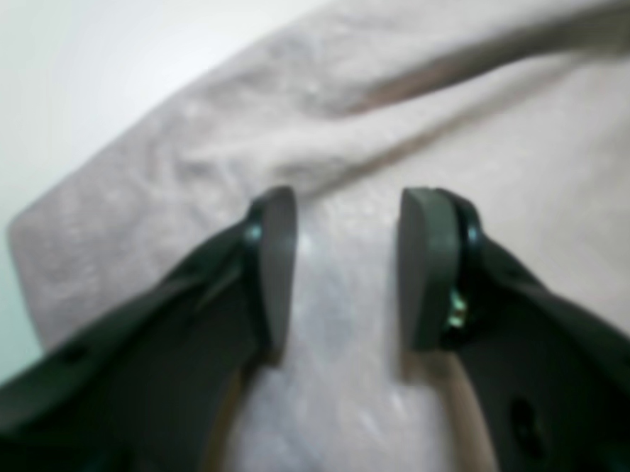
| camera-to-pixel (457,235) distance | 8.4 cm |
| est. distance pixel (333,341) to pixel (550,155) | 10.1 cm |
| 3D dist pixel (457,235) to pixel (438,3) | 9.9 cm |
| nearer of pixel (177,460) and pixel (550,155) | Pixel (177,460) |
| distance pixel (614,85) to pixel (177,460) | 18.4 cm |
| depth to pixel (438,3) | 13.5 cm |
